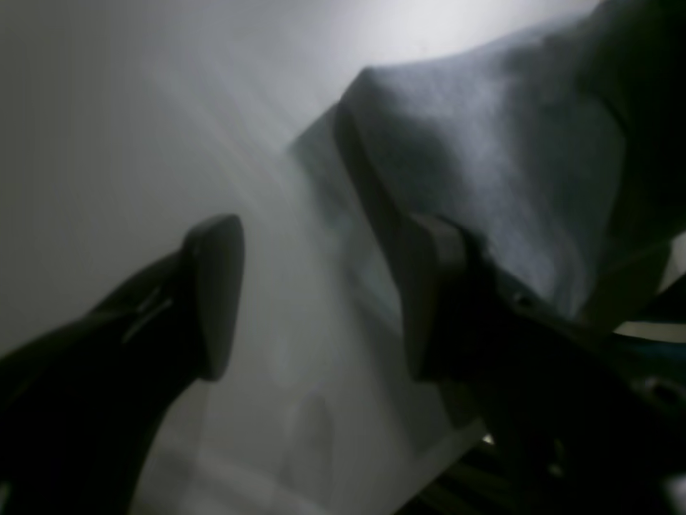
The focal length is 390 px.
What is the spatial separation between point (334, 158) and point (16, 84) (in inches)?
4.90

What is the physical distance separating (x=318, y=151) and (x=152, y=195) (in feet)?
0.24

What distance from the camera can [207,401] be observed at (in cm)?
14.9

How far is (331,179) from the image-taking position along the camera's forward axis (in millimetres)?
182

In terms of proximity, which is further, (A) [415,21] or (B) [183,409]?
(A) [415,21]

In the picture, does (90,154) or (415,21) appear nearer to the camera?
(90,154)

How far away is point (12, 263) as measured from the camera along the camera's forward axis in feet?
0.42

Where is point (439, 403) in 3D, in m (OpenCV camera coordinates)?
(0.048, 0.072, 0.192)

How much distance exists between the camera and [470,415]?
0.20 meters

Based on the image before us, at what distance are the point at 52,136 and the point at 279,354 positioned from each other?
4.65 inches

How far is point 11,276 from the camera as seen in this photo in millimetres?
128

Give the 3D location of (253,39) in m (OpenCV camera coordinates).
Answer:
(-0.041, -0.098, 0.175)

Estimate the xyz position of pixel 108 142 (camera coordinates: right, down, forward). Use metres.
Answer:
(-0.089, -0.044, 0.145)

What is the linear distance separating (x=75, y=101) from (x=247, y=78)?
0.07m

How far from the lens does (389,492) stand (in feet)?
0.57

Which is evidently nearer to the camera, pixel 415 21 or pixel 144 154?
pixel 144 154

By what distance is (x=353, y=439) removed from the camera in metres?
0.17

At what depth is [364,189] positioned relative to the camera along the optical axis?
0.18 metres

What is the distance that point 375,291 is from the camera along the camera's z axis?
18.5 centimetres

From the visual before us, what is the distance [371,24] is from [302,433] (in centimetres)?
20.2

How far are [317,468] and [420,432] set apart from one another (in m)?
0.05
